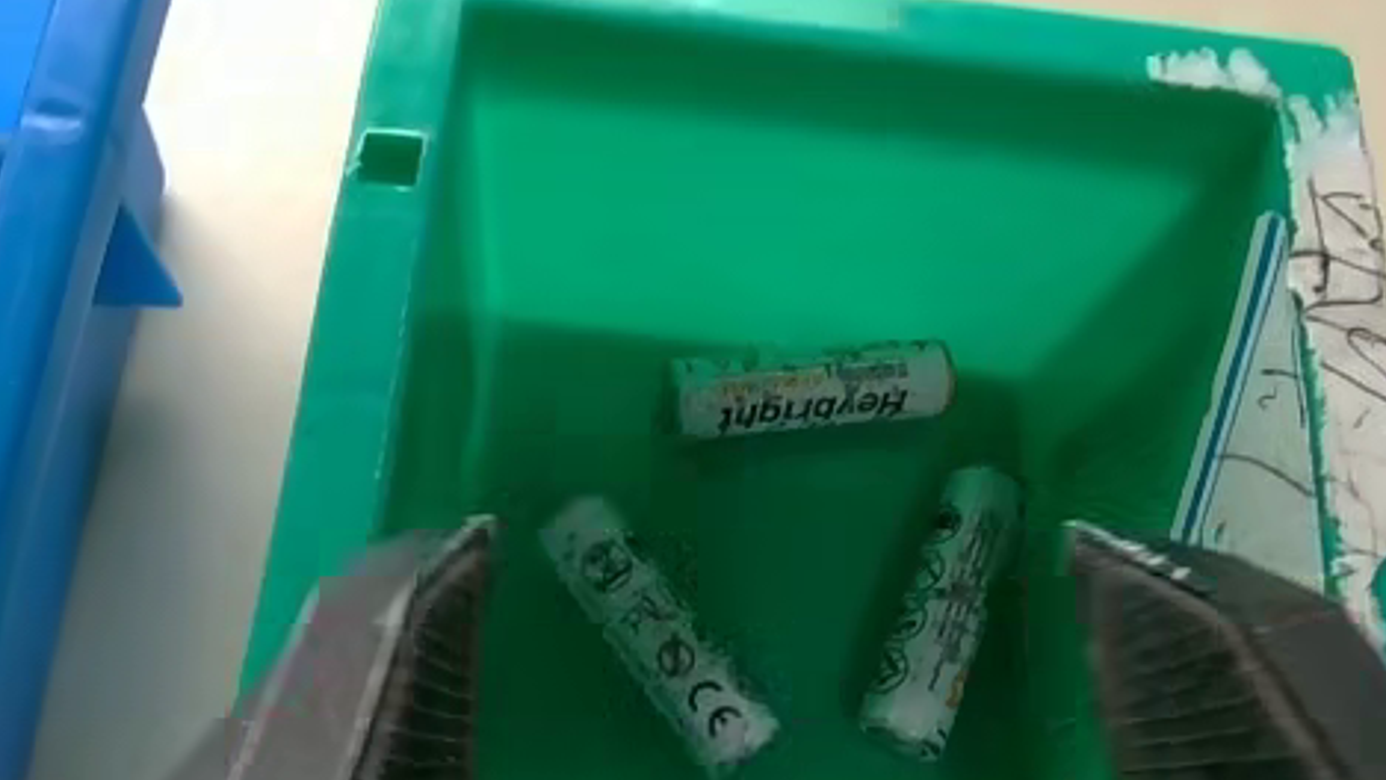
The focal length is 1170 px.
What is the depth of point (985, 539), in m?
0.210
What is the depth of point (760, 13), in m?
0.153
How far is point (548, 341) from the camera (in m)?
0.226
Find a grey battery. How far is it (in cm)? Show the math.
Pixel: (763, 391)
Edge pixels: (677, 399), (954, 373)
Size in pixels = sqrt((954 - 677)**2 + (399 - 373)**2) = 278 px
Actual size ~ 5.3 cm
Distance = focal length * actual size / size in pixels = 1170 * 5.3 / 278 = 22.3 cm
